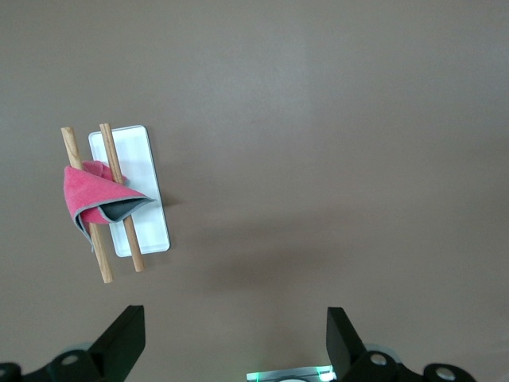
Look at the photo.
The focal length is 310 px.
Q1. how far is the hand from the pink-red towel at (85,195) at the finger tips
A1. 36.7 centimeters.

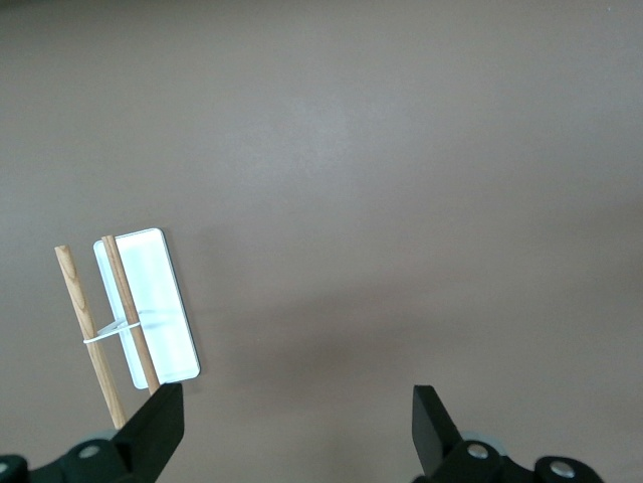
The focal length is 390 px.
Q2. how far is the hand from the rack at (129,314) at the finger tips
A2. 40.1 centimeters.

